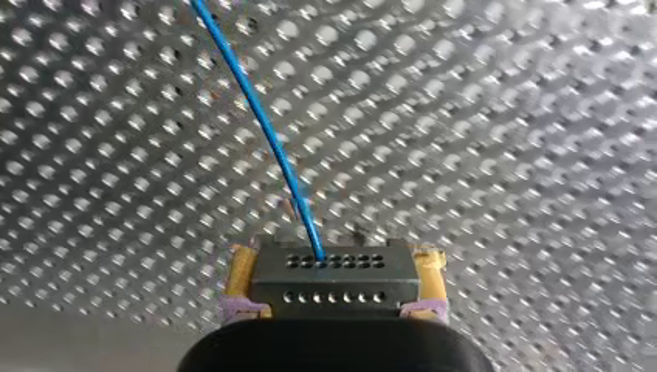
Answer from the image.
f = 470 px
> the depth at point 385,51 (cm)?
24.3
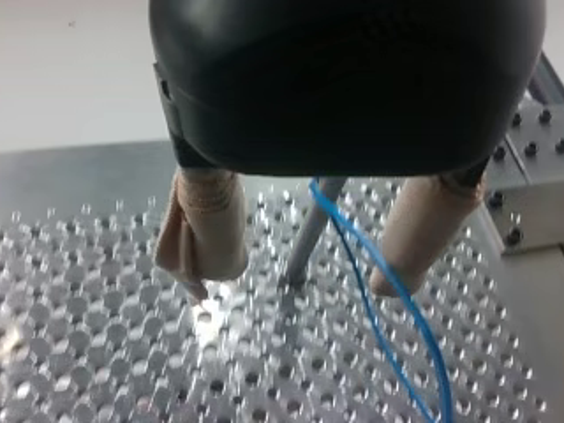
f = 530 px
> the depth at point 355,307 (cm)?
33.4
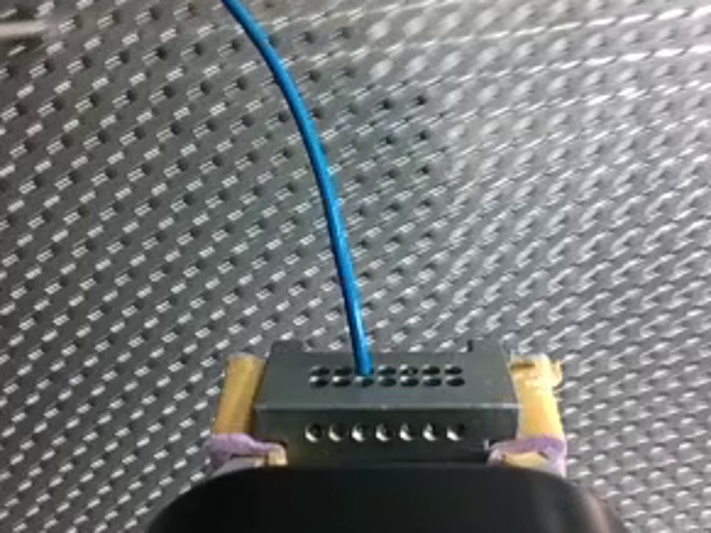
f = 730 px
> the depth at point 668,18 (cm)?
39.6
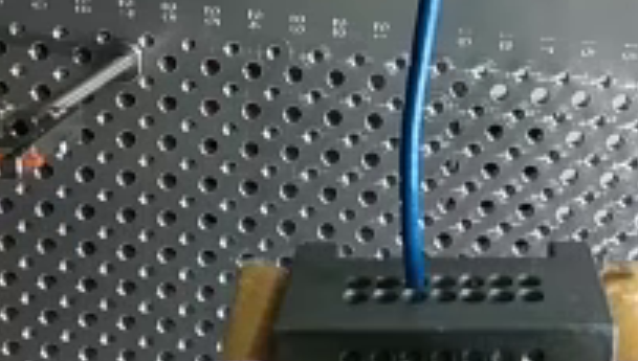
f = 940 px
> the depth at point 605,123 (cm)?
45.4
